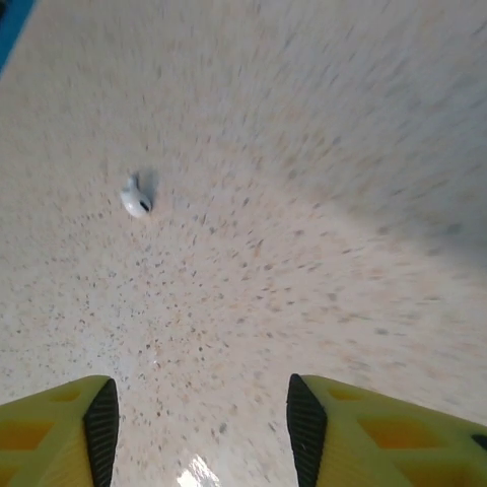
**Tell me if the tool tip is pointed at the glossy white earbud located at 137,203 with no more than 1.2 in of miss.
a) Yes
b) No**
b

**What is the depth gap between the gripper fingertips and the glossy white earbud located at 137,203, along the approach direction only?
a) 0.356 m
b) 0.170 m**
b

